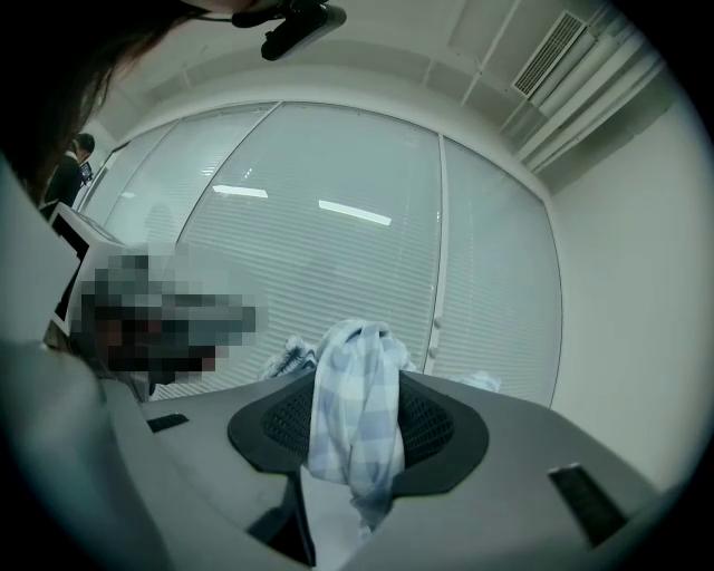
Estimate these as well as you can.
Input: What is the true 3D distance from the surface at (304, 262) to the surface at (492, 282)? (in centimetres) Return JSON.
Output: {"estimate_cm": 78.9}
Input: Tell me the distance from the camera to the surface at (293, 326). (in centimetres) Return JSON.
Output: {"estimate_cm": 50.9}
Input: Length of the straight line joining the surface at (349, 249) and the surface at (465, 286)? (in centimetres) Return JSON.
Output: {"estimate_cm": 48.2}
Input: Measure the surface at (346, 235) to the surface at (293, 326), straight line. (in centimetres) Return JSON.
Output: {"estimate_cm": 36.1}
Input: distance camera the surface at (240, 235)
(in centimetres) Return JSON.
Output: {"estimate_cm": 55.1}
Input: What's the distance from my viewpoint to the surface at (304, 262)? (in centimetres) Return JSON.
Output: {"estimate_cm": 55.8}
